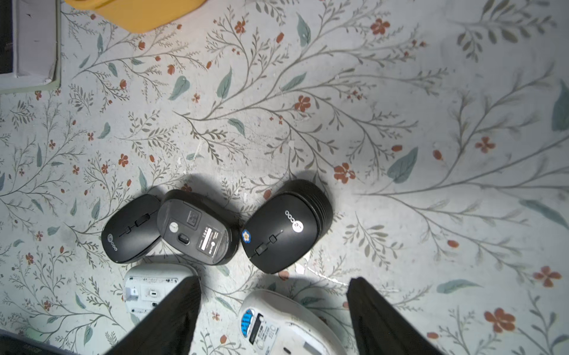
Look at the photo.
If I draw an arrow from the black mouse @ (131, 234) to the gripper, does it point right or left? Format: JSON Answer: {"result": "right"}
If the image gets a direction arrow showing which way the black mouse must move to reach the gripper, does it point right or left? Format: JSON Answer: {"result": "right"}
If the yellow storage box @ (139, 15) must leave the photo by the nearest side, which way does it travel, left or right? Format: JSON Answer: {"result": "left"}
